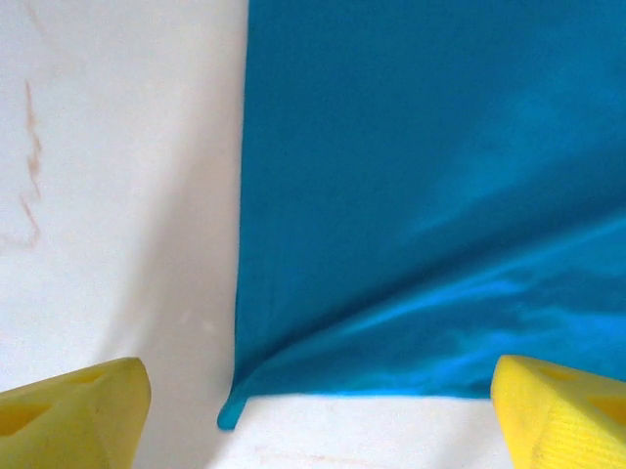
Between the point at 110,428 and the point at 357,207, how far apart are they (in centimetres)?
15.1

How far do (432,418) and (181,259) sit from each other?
17.5cm

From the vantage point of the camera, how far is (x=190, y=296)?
0.214 meters

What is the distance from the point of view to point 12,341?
0.712ft

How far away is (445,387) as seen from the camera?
224mm

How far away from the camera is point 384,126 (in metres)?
0.195

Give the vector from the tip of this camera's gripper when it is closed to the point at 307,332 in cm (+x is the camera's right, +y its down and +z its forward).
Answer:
(-0.5, 2.1, 12.3)

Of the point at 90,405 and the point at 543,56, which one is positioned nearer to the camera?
the point at 90,405

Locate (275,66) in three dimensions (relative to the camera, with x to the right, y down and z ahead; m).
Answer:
(-0.019, -0.083, 0.189)

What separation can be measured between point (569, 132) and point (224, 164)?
7.08 inches

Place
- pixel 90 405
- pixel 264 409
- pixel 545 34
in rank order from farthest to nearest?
pixel 264 409 > pixel 545 34 > pixel 90 405

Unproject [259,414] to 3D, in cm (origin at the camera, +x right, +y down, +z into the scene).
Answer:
(-3.2, 10.7, 22.7)

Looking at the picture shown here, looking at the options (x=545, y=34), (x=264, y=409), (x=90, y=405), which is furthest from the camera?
(x=264, y=409)

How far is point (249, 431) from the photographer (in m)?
0.230

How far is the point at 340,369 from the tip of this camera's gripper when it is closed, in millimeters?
134

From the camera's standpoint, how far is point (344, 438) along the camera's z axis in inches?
9.11

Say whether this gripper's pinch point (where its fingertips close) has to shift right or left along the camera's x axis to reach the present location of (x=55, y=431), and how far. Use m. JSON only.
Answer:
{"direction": "left", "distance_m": 0.045}

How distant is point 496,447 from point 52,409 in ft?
0.824

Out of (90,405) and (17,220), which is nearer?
(90,405)

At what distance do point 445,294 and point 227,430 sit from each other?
0.150 metres

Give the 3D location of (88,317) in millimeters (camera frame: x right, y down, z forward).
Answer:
(-127, 47, 215)

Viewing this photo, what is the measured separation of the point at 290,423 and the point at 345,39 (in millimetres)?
215

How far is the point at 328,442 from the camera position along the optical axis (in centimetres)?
23.2

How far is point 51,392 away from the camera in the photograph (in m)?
0.074

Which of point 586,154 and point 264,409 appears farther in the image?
point 264,409

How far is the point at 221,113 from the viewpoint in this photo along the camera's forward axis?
0.196 meters

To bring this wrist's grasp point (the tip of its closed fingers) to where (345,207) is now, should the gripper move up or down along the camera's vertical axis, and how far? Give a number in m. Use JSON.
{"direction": "up", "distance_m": 0.049}
